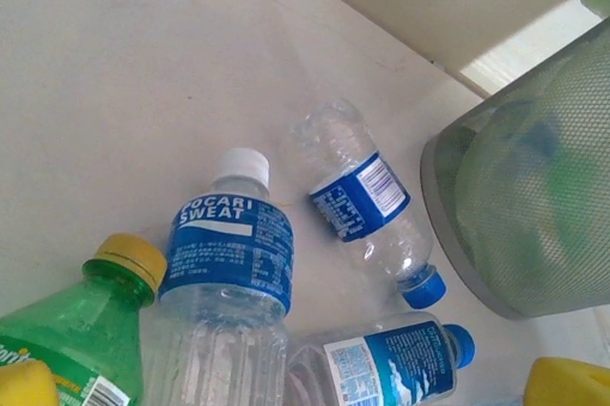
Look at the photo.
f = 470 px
Pushing the white cap at pixel (248, 162) to the green Sprite bottle moves it, in depth from the camera, closer
The direction the green Sprite bottle must move sideways to be horizontally centred in the image is right.
Moving the green Sprite bottle over to the blue label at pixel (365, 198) requires a horizontal shift in the frame to the right.
The move from the white cap at pixel (248, 162) to the blue label at pixel (365, 198) in camera left/right, up/down and forward/back is 3 in right, 1 in down and 2 in forward.
The green Sprite bottle is the target; the vertical direction the white cap at pixel (248, 162) needs to travel in the image is down.
